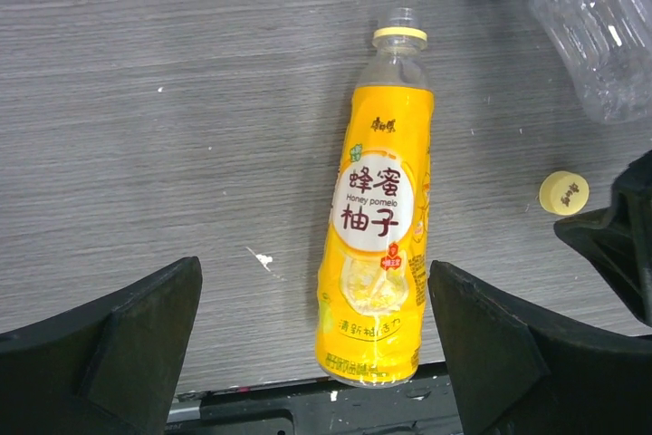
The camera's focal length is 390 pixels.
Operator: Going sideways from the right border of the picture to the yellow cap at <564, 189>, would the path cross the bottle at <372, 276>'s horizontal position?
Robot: no
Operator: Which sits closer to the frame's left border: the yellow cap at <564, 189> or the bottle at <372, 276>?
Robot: the bottle
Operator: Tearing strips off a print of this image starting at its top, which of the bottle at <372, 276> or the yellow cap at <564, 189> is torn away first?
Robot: the yellow cap
